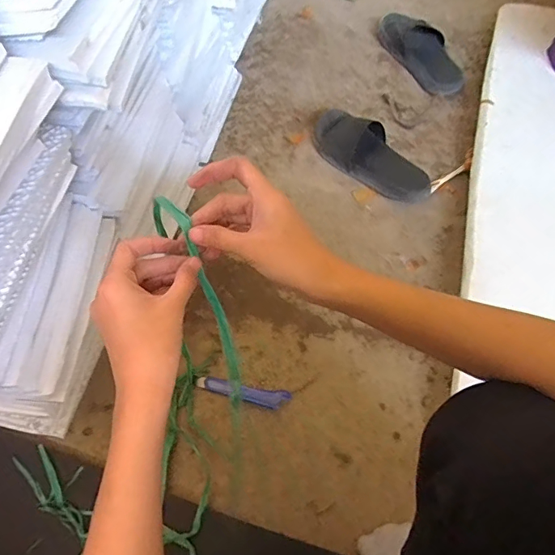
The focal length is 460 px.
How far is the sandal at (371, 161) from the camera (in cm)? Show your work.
Opposite edges: (315, 120), (431, 190)
Real size: about 26.6 cm
Apparent size = sqrt((431 - 315)^2 + (190 - 120)^2) = 135 px
Depth = focal length * real size / apparent size = 460 * 26.6 / 135 = 90.6 cm
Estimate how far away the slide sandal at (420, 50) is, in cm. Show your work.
Opposite edges: (386, 15), (459, 92)
Real size: about 24.5 cm
Apparent size = sqrt((459 - 386)^2 + (92 - 15)^2) = 106 px
Depth = focal length * real size / apparent size = 460 * 24.5 / 106 = 106.3 cm
